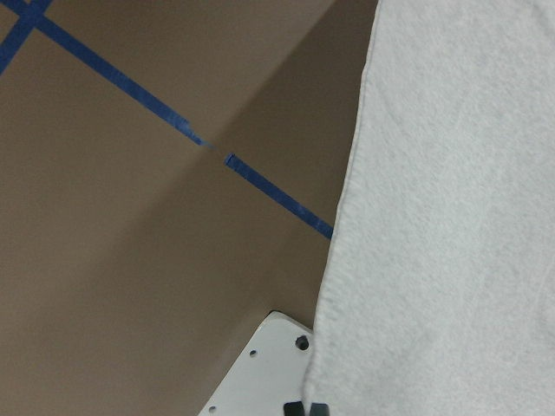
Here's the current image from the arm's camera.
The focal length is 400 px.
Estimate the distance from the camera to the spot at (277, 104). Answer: 319 millimetres
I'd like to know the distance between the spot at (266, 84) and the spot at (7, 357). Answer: 290 millimetres
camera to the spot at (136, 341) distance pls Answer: 329 millimetres
